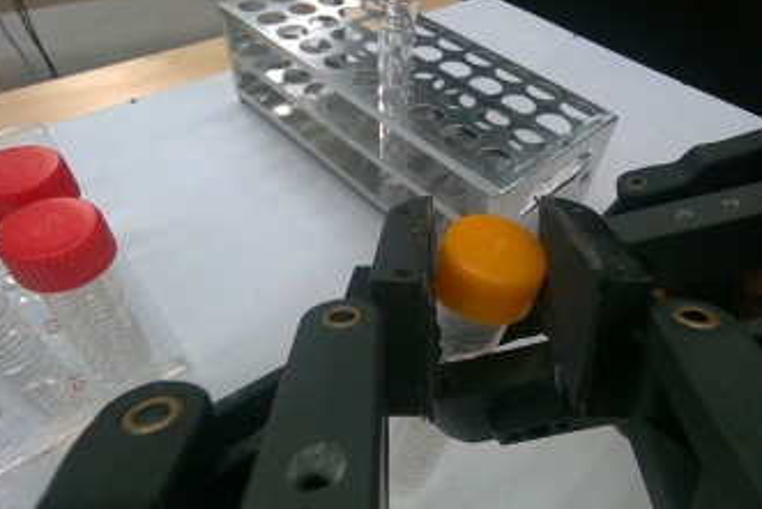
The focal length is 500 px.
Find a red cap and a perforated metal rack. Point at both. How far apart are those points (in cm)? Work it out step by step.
Red cap: pixel (54, 238), depth ≈ 10.7 cm
Perforated metal rack: pixel (505, 134), depth ≈ 24.4 cm
Gap across the image ≈ 12.7 cm
Depth gap = 24.4 - 10.7 = 13.7 cm
Straight-line distance = √(gap across the image² + depth gap²) = √(12.7² + 13.7²) = 18.7 cm
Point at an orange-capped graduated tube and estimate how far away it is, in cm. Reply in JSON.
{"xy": [491, 272], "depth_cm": 9.1}
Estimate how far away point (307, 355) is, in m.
0.06
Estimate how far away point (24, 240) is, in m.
0.11
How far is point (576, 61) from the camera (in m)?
0.48
